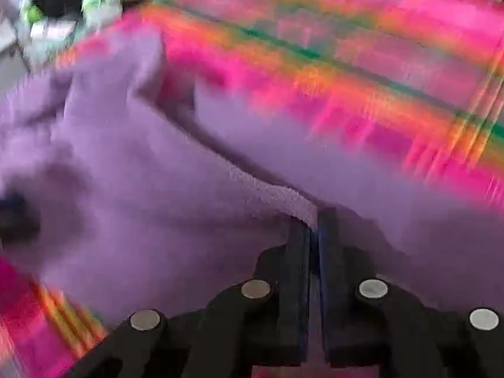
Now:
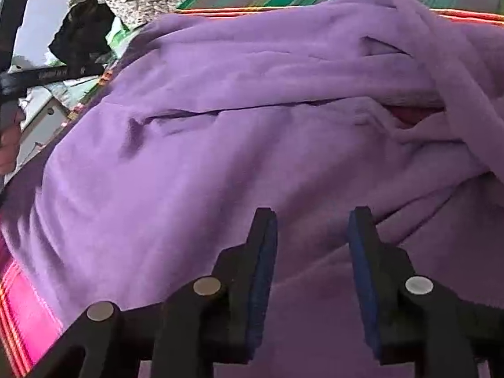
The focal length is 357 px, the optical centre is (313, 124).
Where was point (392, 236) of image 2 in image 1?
hidden
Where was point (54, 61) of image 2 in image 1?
[28, 3]
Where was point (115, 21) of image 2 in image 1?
out of view
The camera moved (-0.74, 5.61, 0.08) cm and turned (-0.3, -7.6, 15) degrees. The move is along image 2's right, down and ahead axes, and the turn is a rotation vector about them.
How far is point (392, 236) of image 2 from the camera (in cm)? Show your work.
Same point in image 1: hidden, so can't triangulate
Depth by eye: about 15.1 cm
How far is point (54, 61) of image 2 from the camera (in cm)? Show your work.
Same point in image 1: (28, 3)
Lens distortion: too large to triangulate
Depth by eye: about 90.5 cm
